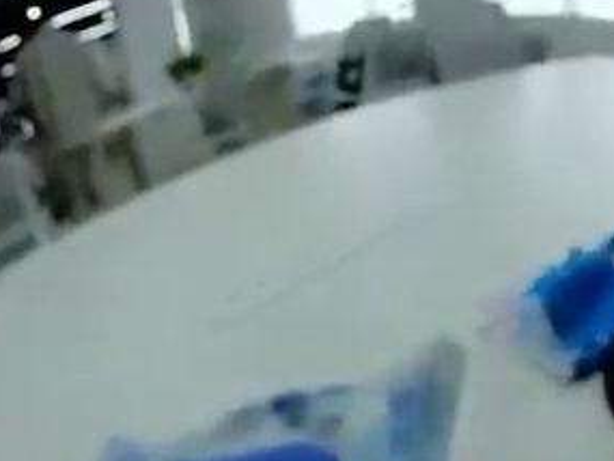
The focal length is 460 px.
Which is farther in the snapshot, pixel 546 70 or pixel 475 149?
pixel 546 70

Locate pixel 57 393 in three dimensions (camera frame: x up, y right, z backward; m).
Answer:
(-0.142, -0.255, -0.383)

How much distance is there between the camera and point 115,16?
4.684 meters

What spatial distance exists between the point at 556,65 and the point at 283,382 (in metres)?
1.623

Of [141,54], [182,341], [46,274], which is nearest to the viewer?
[182,341]

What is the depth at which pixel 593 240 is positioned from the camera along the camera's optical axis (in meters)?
0.382

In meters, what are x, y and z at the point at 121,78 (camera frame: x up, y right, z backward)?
(1.877, -2.333, -5.092)

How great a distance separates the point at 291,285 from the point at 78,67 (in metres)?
2.288

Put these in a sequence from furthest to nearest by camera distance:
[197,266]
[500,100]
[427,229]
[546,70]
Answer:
[546,70] → [500,100] → [197,266] → [427,229]

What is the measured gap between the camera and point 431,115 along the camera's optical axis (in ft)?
3.111

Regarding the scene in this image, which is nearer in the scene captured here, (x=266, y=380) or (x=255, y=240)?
(x=266, y=380)

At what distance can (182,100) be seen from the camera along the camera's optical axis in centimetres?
271.3

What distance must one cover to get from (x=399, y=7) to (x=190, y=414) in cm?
342.1

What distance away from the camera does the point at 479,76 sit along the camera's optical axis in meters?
1.380

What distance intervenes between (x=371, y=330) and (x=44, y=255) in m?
0.715

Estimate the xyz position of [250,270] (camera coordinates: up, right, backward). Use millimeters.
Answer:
(-41, -61, -493)

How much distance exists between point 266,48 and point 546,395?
5.094 m

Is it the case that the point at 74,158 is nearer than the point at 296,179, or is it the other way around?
the point at 296,179

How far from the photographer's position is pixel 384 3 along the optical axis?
3.234m

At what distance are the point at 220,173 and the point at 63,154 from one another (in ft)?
5.745

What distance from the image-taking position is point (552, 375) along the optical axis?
25.4 centimetres

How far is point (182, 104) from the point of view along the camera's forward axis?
8.903 feet

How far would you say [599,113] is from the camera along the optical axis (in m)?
0.793
